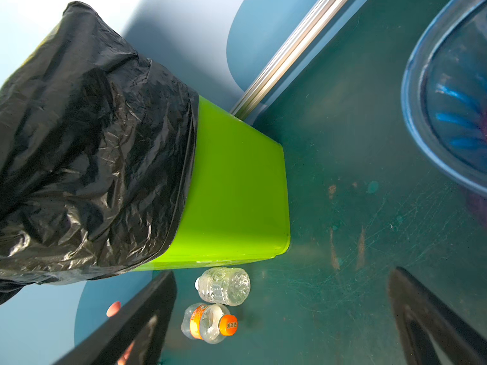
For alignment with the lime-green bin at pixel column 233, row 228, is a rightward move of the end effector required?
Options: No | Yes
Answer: No
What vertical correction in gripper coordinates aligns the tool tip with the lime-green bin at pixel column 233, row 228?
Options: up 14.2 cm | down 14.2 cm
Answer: down 14.2 cm
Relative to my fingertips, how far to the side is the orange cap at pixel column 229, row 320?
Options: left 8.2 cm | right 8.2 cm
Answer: left 8.2 cm
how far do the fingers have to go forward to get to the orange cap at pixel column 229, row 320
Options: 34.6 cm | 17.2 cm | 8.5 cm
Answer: 17.2 cm
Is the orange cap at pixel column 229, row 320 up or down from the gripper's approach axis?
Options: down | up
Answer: down
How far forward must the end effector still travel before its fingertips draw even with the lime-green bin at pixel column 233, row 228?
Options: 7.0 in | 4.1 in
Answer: 7.0 in
